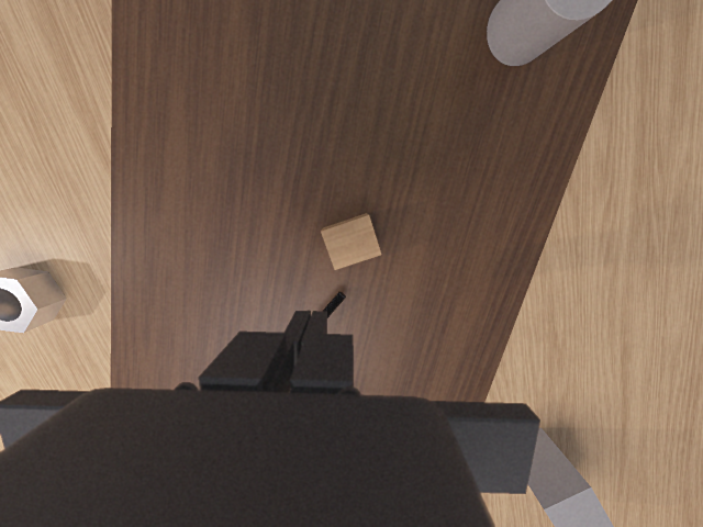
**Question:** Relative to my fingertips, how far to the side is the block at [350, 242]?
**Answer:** Right by 1.7 centimeters

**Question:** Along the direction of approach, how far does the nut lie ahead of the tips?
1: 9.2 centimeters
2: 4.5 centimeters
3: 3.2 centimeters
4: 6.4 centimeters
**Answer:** 3

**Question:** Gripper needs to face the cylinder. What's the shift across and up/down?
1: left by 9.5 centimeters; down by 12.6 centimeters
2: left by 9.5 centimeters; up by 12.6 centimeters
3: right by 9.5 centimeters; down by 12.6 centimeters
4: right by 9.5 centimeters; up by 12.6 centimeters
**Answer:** 4

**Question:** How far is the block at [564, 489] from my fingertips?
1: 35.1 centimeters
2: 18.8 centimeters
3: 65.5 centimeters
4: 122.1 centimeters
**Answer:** 2

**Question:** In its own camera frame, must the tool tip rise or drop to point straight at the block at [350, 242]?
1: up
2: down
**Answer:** 1

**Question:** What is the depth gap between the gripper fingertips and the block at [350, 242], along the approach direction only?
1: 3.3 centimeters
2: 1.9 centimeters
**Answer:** 1

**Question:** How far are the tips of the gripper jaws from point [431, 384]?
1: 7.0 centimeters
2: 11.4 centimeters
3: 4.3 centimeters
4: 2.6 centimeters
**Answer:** 2

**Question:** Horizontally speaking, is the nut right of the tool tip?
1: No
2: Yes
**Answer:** 1

